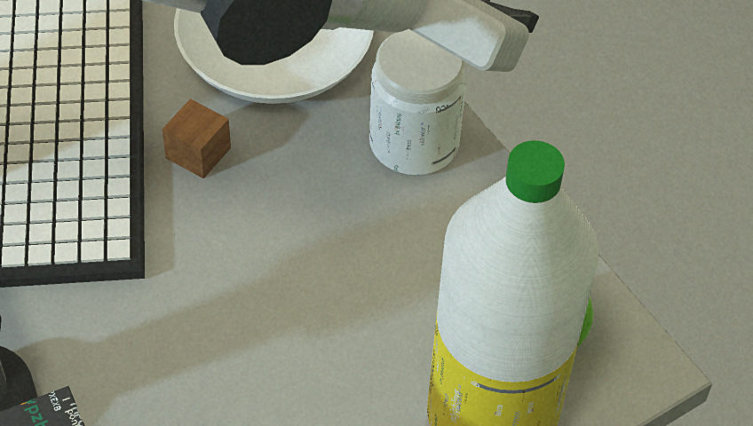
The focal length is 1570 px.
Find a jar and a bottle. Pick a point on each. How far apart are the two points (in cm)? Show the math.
Jar: at (416, 104), depth: about 114.7 cm
Bottle: at (511, 298), depth: about 86.7 cm
Gap across the image: about 13.5 cm
Depth gap = 114.7 - 86.7 = 28.0 cm
Total distance = sqrt(gap across the image^2 + depth gap^2) = sqrt(13.5^2 + 28.0^2) = 31.1 cm
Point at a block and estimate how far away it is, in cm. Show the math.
Location: (196, 138)
Opposite edges: (168, 122), (225, 153)
Apparent size = sqrt((225 - 168)^2 + (153 - 122)^2) = 65 px
True size: about 5.2 cm
Depth = focal length * true size / apparent size = 1570 * 5.2 / 65 = 125.6 cm
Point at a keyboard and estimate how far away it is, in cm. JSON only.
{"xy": [71, 141], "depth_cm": 120.5}
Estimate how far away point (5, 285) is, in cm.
114.2
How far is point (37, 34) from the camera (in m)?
1.273
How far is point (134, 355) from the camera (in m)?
1.116
